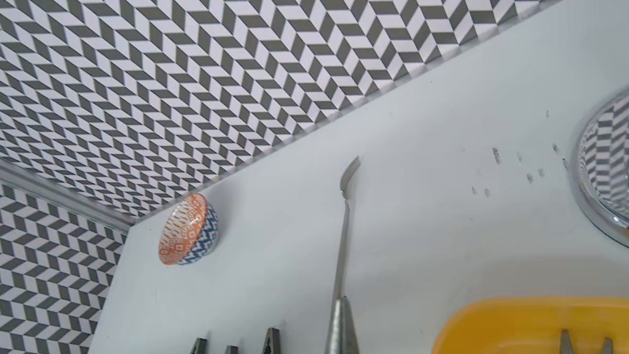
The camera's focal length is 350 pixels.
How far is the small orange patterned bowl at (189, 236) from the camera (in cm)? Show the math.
Actual size ~ 11.7 cm
Edges: (159, 256), (214, 210)
Size in the image = sqrt((214 - 159)**2 + (256 - 210)**2) = 72 px
Depth = focal length * actual size / size in the image = 350 * 11.7 / 72 = 56.9 cm
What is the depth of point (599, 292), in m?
0.26
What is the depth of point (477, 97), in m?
0.40
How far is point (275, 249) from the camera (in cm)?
48.6
